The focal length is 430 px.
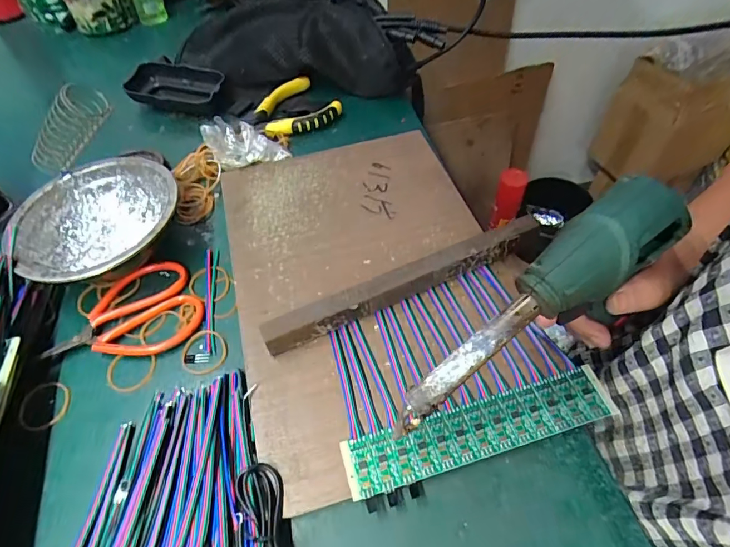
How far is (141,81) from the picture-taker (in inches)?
20.15

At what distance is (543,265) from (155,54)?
67.8 cm

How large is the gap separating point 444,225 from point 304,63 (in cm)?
26.3

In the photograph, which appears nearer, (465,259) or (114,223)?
(465,259)

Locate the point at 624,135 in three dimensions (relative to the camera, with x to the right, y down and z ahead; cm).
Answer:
(55.3, -29.4, 92.1)

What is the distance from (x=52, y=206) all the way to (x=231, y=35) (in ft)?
0.863

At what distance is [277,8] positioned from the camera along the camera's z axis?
17.80 inches

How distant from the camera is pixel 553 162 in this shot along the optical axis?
3.302 ft

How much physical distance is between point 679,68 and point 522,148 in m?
0.310

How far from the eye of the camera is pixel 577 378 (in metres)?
0.270

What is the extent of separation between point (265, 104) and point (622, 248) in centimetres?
37.7

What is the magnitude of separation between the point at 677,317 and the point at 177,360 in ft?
1.021

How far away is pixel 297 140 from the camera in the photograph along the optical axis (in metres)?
0.445

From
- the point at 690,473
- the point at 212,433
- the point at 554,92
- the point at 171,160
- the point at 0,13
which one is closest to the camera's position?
the point at 690,473

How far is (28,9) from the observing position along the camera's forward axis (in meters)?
0.640

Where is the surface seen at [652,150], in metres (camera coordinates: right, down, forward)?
(0.569, -0.243, 0.854)

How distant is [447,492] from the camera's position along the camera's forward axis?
24.5 centimetres

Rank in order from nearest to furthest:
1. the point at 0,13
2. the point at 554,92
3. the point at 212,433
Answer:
the point at 212,433, the point at 0,13, the point at 554,92

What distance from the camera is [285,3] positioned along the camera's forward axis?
46.5 centimetres

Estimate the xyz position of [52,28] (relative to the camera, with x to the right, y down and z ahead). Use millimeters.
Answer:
(-473, -370, 652)

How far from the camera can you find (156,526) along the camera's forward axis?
235mm

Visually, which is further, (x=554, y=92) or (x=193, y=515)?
(x=554, y=92)

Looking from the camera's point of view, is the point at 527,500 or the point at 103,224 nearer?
the point at 527,500
